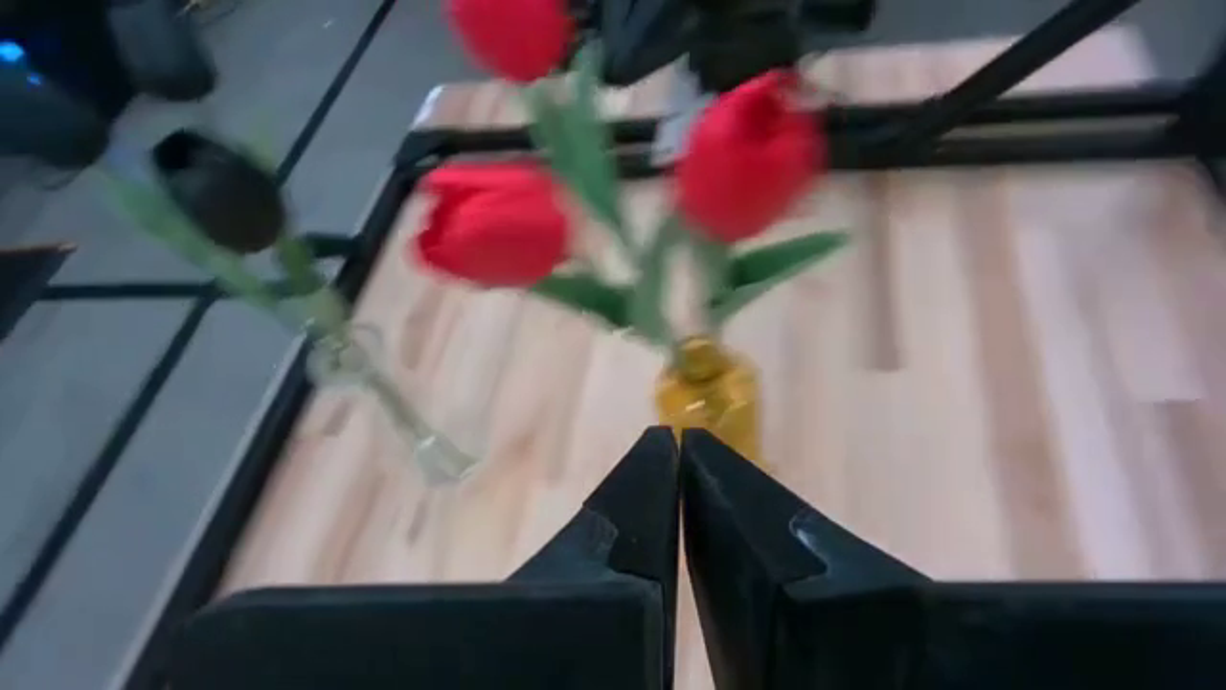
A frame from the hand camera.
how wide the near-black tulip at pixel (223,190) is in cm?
2.7 centimeters
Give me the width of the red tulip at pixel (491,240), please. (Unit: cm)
Roughly 3.7 centimeters.
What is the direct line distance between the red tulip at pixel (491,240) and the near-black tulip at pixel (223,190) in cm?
10.2 centimeters or so.
